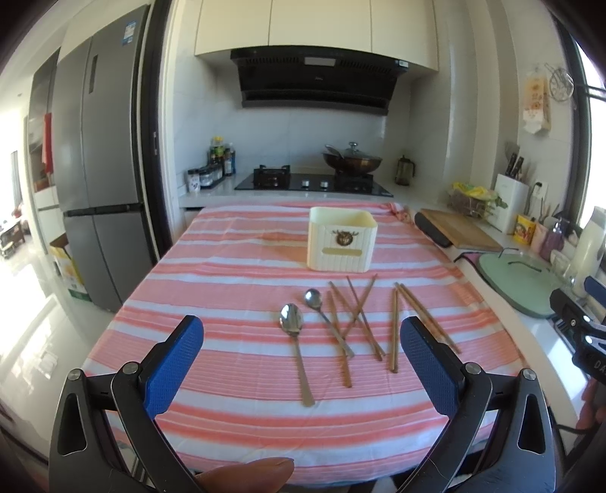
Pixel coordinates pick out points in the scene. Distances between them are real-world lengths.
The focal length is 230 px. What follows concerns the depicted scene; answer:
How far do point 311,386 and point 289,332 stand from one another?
0.376ft

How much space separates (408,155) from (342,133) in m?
0.451

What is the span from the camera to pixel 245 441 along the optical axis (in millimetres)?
214

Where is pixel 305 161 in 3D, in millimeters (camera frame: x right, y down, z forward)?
(29, -575, 1428)

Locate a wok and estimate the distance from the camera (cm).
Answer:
(350, 163), 105.7 cm

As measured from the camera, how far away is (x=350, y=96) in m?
1.114

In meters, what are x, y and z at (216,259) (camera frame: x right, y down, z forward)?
(-0.228, 0.022, 0.600)

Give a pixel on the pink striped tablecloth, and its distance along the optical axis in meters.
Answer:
(235,288), 0.498 meters

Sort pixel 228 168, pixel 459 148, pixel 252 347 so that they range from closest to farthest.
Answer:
1. pixel 252 347
2. pixel 459 148
3. pixel 228 168

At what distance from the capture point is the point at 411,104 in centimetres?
117.5

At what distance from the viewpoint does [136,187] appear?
84.8cm

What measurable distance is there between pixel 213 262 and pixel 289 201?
0.460 m

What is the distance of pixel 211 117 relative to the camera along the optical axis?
1199mm

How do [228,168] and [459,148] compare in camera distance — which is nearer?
[459,148]

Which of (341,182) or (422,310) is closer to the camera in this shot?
(422,310)

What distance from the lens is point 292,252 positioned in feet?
2.134

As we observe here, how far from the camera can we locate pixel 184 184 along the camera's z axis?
0.990 metres

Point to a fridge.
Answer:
(99, 151)

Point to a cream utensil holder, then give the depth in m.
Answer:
(342,238), 0.529 m

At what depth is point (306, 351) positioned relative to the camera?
1.188 ft

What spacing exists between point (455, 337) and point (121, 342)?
65.0cm
